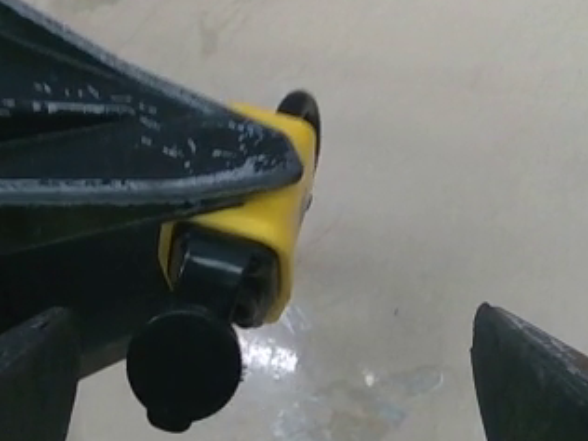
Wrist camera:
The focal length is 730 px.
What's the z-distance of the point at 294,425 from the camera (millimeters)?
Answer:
~372 mm
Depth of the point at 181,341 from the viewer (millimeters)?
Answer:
~139 mm
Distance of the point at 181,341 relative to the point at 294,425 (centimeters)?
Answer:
~24.7 cm
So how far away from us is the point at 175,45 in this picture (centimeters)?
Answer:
~48.2 cm
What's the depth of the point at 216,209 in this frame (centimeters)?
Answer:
~14.9 cm
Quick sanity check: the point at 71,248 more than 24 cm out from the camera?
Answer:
no
